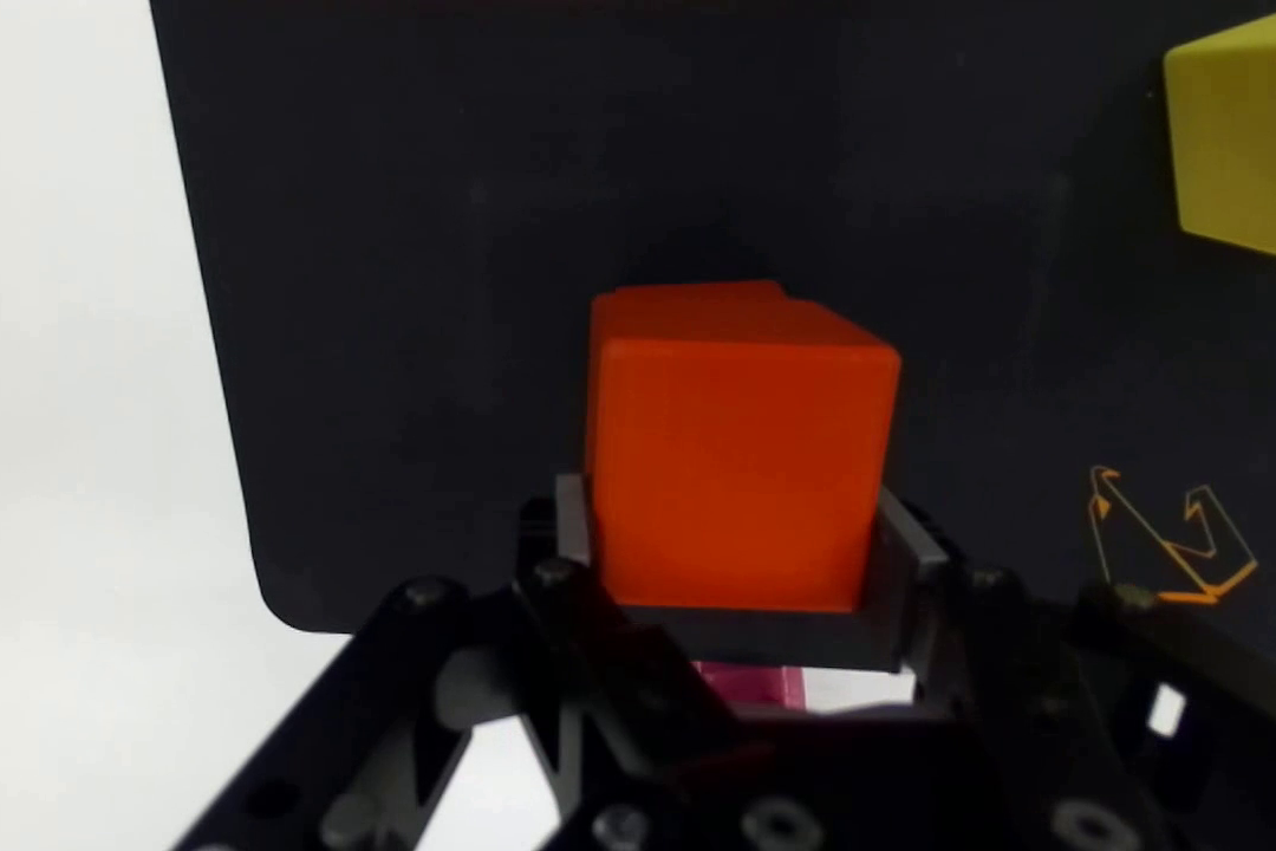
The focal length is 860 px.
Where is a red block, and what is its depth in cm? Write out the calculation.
Pixel: (746, 474)
Opposite edges: (587, 440), (885, 452)
Span in the image = sqrt((885 - 587)^2 + (452 - 440)^2) = 298 px
True span ≈ 5.3 cm
Distance from the camera = focal length * true span / span in the image = 860 * 5.3 / 298 = 15.3 cm
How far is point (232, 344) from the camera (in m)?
0.305
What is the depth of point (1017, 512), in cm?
29.5
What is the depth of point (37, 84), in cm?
27.9
